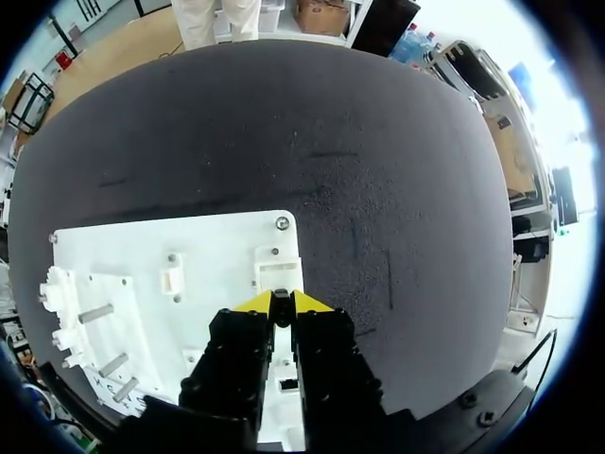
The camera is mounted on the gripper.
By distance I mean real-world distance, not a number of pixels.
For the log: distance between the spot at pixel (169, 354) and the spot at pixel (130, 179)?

160 mm

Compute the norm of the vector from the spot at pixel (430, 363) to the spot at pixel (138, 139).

418 mm

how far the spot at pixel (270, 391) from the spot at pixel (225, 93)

278 mm

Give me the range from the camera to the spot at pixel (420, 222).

170 mm

